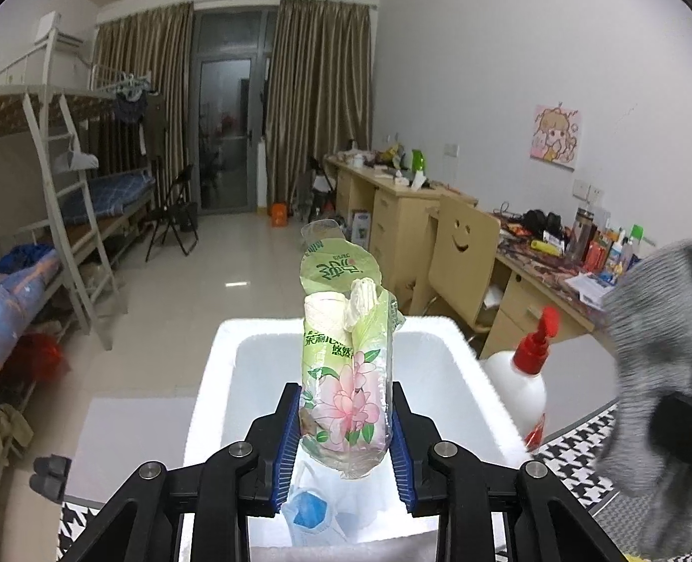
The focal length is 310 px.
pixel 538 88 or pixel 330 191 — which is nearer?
pixel 538 88

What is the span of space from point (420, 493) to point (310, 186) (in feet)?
10.222

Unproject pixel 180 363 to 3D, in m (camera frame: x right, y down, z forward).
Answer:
(-0.816, 0.389, 1.314)

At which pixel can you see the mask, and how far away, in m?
[309, 510], 0.142 m

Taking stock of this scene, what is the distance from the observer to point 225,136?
306.5 cm

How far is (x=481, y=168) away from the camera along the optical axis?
66.39 inches

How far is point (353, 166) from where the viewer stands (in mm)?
2423

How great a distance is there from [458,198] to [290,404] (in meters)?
1.829

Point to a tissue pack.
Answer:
[346, 363]

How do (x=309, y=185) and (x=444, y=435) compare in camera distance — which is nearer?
(x=444, y=435)

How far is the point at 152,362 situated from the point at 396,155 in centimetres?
241.8

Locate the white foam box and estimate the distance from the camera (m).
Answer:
(219, 363), 0.169 m

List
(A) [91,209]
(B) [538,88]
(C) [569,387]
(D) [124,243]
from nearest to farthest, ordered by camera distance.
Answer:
(C) [569,387] → (B) [538,88] → (A) [91,209] → (D) [124,243]

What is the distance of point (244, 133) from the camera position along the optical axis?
10.202ft

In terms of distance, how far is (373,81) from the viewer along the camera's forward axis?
3.046 metres

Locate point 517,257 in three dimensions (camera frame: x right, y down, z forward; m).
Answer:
(0.547, -0.086, 0.874)

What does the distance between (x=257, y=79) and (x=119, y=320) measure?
2.873 m

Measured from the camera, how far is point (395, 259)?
1.762m

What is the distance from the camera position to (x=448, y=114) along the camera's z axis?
190.5cm

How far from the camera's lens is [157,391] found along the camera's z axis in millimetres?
1131
